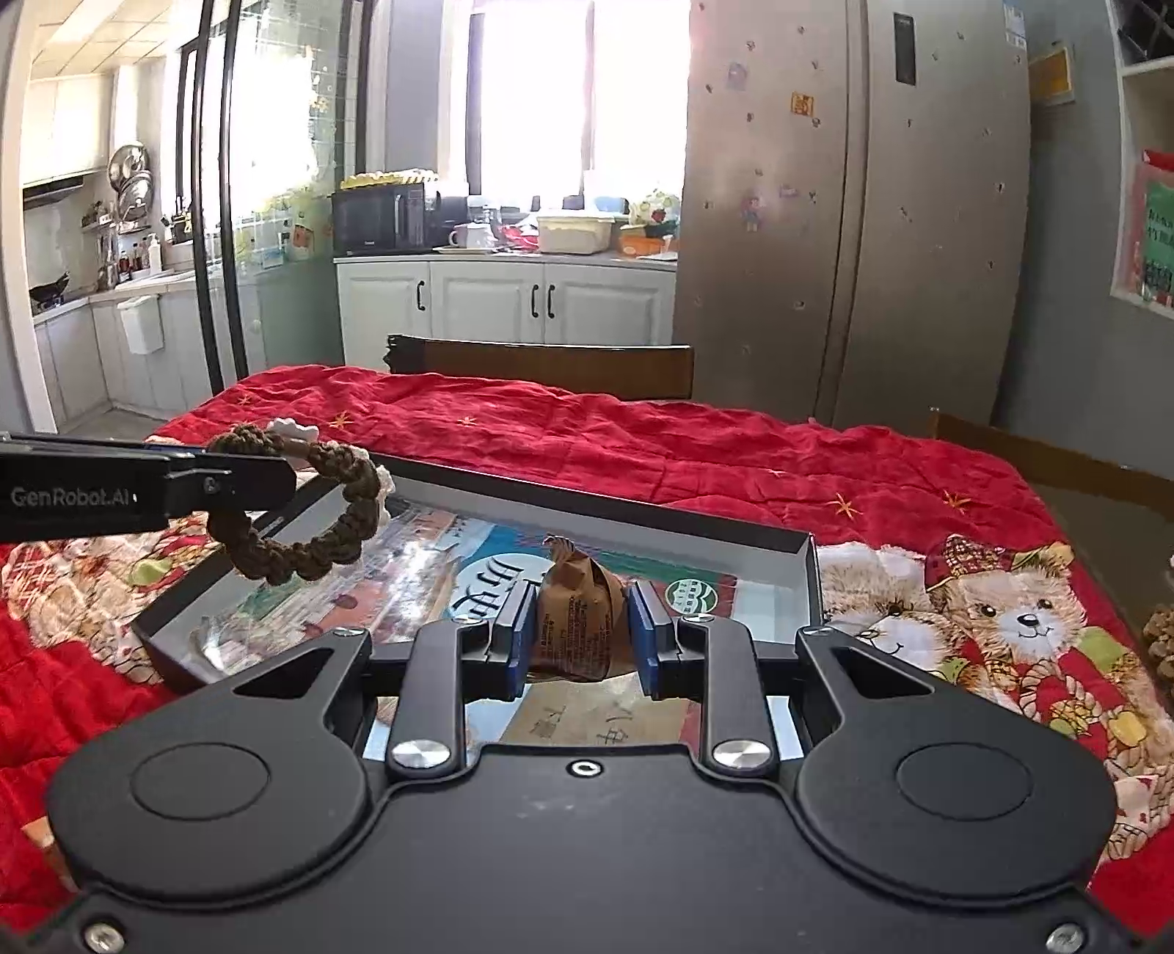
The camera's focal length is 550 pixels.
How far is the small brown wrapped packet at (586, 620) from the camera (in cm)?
14.3
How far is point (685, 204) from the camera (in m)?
1.188
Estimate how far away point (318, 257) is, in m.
1.960
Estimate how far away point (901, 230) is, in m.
1.053
